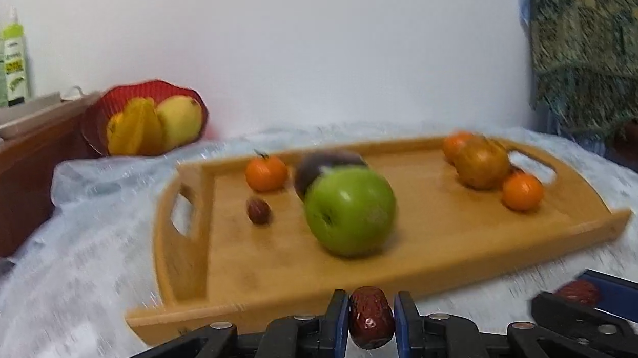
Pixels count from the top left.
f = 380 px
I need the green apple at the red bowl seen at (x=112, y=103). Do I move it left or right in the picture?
left
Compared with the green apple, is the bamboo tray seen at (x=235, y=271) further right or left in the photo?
left
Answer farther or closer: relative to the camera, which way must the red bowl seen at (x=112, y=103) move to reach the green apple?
closer
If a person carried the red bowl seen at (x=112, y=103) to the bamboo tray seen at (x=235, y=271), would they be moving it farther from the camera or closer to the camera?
closer
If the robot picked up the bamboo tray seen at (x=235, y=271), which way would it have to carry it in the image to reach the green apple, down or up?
up
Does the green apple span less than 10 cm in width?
yes
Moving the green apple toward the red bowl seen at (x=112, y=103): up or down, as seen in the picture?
up
